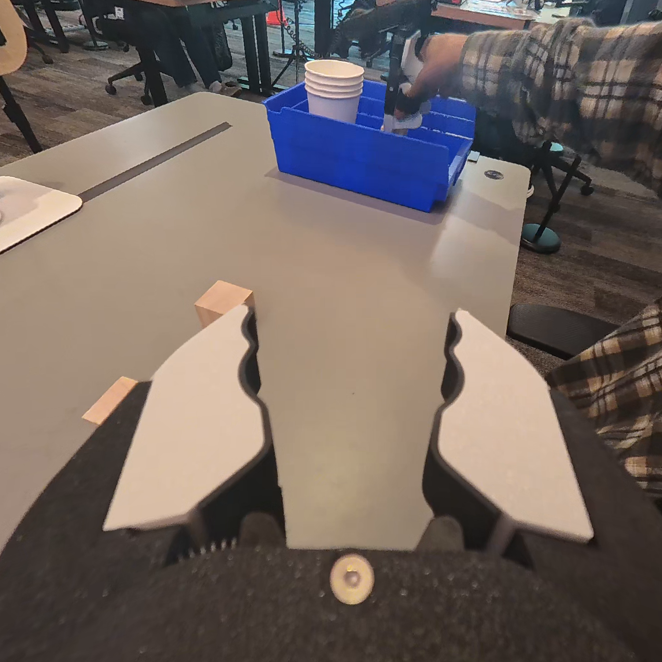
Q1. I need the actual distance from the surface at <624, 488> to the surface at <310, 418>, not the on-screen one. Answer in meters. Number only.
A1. 0.257

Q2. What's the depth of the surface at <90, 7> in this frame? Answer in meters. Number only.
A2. 2.590

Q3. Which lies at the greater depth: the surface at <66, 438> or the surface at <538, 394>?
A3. surface at <66, 438>

